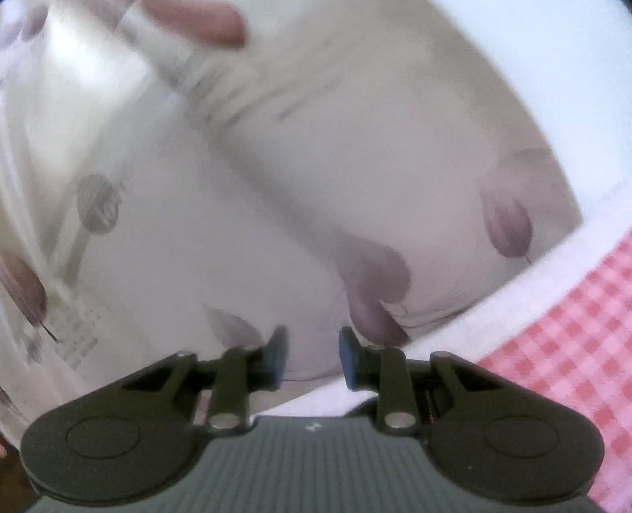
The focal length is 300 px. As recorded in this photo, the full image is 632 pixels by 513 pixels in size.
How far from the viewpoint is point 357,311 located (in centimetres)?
30.0

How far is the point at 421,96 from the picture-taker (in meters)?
0.216

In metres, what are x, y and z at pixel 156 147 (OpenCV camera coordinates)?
(-0.165, -0.114, 0.262)

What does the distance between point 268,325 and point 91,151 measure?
302mm

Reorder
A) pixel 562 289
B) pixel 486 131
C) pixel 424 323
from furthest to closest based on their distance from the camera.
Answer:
pixel 424 323 > pixel 486 131 > pixel 562 289

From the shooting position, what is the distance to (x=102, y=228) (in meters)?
0.295

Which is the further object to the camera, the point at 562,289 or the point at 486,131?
the point at 486,131

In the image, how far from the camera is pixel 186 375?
72mm

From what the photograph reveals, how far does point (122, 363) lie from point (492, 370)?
463 millimetres

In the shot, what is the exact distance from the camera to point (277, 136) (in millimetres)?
204

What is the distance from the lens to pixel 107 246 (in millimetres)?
303

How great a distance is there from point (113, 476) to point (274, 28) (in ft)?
0.934

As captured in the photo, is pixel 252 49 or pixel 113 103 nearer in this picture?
pixel 252 49

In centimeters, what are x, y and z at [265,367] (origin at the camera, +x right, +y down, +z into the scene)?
(-1.5, 3.3, 8.4)

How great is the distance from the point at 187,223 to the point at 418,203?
224 millimetres

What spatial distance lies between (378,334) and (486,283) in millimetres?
125

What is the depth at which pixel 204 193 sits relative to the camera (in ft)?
0.905

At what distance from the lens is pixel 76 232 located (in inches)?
11.79

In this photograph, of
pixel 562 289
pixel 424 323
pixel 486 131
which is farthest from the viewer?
pixel 424 323

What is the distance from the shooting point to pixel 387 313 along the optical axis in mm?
296

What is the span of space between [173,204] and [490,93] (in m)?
0.330

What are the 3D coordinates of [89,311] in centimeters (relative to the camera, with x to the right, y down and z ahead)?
(-32.5, 7.5, 33.2)

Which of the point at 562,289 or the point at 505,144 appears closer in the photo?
the point at 562,289
